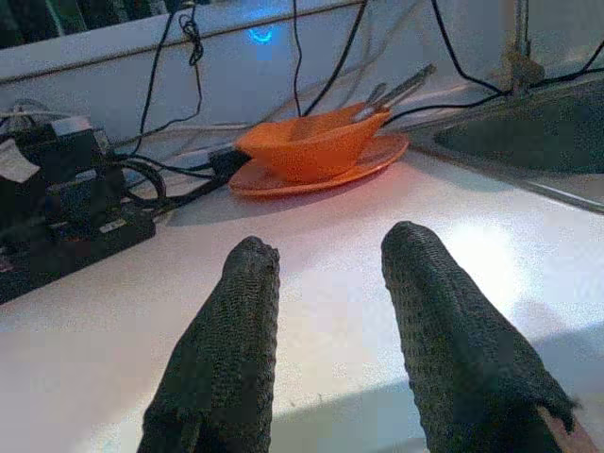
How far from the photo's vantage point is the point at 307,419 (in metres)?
0.153

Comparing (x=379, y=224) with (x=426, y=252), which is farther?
(x=379, y=224)

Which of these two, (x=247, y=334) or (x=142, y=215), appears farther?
(x=142, y=215)

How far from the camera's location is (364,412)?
0.493 feet

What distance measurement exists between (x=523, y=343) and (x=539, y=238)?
0.677ft

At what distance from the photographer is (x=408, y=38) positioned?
2.004ft

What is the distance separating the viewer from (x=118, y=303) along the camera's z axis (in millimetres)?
274

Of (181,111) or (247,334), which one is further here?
(181,111)

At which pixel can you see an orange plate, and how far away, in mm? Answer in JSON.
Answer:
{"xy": [373, 156], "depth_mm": 467}

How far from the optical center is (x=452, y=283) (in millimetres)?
72

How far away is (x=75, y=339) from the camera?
0.240 m

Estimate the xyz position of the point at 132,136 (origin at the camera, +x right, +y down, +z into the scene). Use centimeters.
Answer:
(-27.2, -14.6, 59.6)

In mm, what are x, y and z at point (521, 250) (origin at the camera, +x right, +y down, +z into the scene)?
(130, 13, 229)

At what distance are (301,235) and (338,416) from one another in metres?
0.180

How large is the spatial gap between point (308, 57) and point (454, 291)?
590 millimetres

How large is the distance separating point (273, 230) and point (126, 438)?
20.2 cm

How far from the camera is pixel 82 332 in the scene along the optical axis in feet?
0.810

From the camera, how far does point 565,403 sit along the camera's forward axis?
55mm
